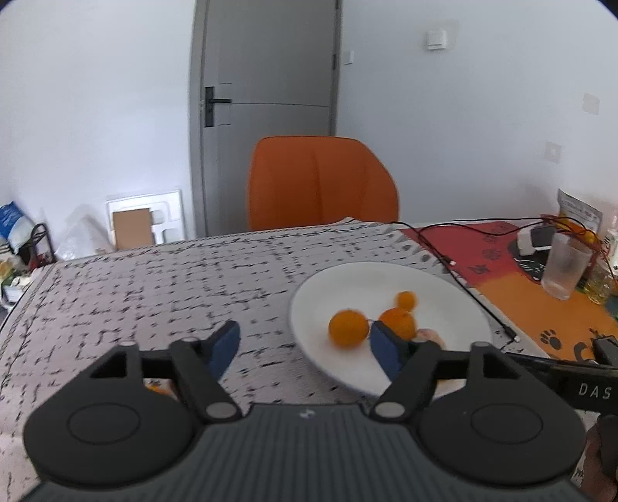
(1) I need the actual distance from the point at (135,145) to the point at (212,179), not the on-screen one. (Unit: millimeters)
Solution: The estimated distance from the point at (212,179) to the point at (135,145) is 505 millimeters.
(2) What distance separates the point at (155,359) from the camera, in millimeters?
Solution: In camera coordinates, the point at (155,359) has a depth of 82 millimeters.
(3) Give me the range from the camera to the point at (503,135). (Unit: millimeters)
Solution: From where the picture was taken, the point at (503,135) is about 687 millimeters away.
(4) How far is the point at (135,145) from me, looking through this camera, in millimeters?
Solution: The camera sees the point at (135,145) at a depth of 1289 millimeters.
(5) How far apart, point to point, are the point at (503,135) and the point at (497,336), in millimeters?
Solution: The segment joining the point at (503,135) and the point at (497,336) has a length of 739 millimeters.
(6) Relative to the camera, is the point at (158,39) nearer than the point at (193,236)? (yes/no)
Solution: yes
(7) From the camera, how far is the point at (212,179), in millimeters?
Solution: The point at (212,179) appears at a camera distance of 1538 millimeters.
